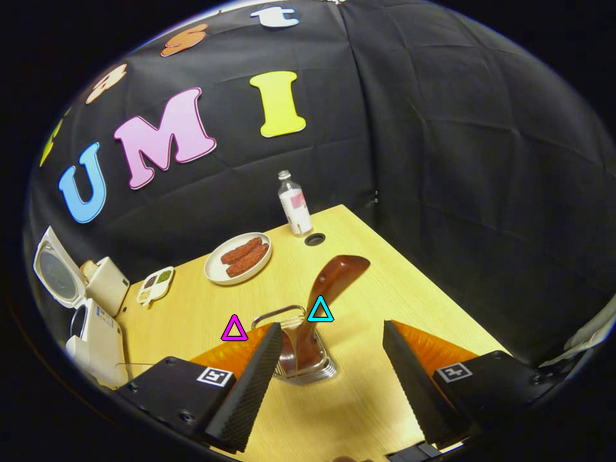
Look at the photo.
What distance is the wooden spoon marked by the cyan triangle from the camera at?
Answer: 16.6 cm
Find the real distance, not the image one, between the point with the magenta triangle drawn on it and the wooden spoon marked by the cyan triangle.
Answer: 27.1 cm
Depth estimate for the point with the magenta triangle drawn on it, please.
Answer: 34.1 cm
